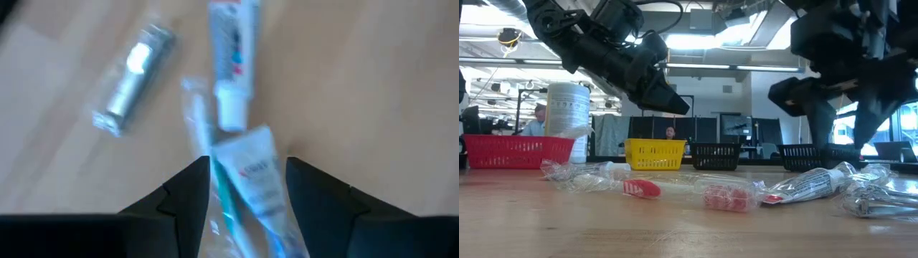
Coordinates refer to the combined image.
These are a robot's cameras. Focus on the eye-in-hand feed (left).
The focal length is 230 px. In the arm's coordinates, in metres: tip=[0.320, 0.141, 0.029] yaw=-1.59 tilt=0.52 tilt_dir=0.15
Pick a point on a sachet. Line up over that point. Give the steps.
Sachet: pixel (252, 175)
Going straight down, the gripper lands at: (250, 166)
Offset right in the picture: about 0.001 m
Offset up in the picture: about -0.005 m
Picture right, in the arm's axes = (cos(yaw), sin(yaw)) = (cos(-1.59), sin(-1.59)) = (-0.019, -1.000)
Picture up, in the arm's axes = (-sin(yaw), cos(yaw)) = (1.000, -0.019)
Move = offset right * picture right + offset up * picture up = 0.001 * (-0.019, -1.000) + (-0.005) * (1.000, -0.019) = (-0.005, -0.001) m
Goal = tip + move = (0.320, 0.141) + (-0.005, -0.001) = (0.315, 0.140) m
Length of the move = sqrt((-0.005)^2 + (-0.001)^2) = 0.005 m
Lined up before moving (within 0.02 m)? 0.005 < 0.02, so yes
